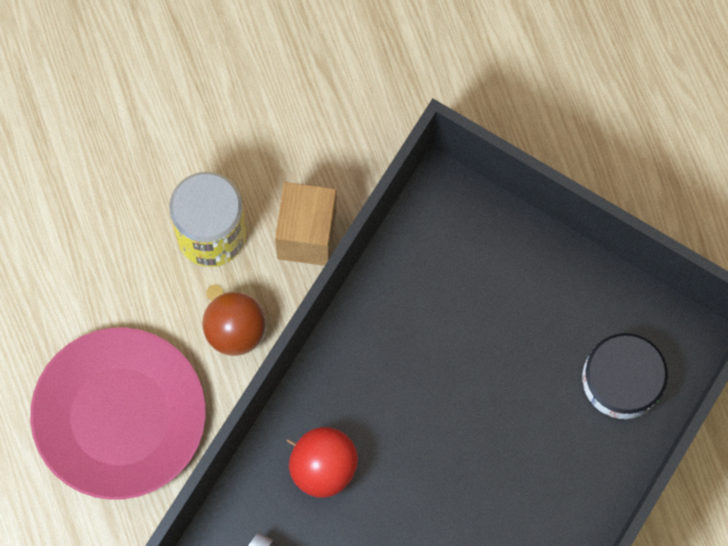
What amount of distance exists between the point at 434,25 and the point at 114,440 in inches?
22.26

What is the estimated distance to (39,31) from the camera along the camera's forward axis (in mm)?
2404

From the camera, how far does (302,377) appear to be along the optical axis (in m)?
2.310

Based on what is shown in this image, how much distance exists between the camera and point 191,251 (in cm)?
229.0

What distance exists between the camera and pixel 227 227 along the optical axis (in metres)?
2.238

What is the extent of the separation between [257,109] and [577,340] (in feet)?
1.384

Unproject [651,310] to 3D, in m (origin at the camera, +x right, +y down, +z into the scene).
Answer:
(0.302, 0.039, 2.333)

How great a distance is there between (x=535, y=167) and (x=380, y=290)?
0.218 meters

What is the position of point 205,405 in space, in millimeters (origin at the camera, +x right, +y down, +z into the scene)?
(-165, 137, 2305)

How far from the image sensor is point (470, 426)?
2.300m

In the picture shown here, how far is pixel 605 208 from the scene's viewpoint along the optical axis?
88.10 inches

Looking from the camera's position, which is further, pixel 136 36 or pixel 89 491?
pixel 136 36

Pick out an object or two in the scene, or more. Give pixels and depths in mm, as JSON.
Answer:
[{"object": "ball", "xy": [234, 324], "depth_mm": 2259}, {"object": "can", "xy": [625, 375], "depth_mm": 2280}]

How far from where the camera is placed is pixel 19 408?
230.2 cm

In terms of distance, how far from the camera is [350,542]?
2.269 metres

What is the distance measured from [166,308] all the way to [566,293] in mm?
420
